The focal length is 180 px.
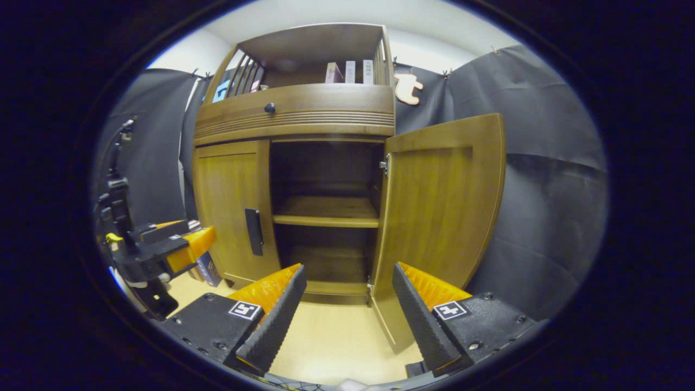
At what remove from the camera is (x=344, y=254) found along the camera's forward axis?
2.263 feet

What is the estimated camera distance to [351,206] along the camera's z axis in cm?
52.5

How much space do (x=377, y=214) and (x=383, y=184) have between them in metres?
0.108

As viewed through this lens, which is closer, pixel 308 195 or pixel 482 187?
pixel 482 187

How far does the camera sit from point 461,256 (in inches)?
5.55

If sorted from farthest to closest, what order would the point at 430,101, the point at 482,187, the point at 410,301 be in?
the point at 430,101
the point at 482,187
the point at 410,301

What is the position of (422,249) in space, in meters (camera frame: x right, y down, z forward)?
(0.106, 0.082, 0.225)

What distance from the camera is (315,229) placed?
2.368ft

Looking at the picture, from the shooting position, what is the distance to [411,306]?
0.290 ft

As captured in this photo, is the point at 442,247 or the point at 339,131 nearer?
the point at 442,247

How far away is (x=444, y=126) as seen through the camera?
160mm

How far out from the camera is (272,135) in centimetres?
34.6

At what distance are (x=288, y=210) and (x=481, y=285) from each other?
3.097ft

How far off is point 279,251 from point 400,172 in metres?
0.392

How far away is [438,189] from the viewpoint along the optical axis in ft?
0.633

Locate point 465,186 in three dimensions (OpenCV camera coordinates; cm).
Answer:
(11.5, -1.5, 14.4)

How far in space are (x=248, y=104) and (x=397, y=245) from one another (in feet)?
1.689
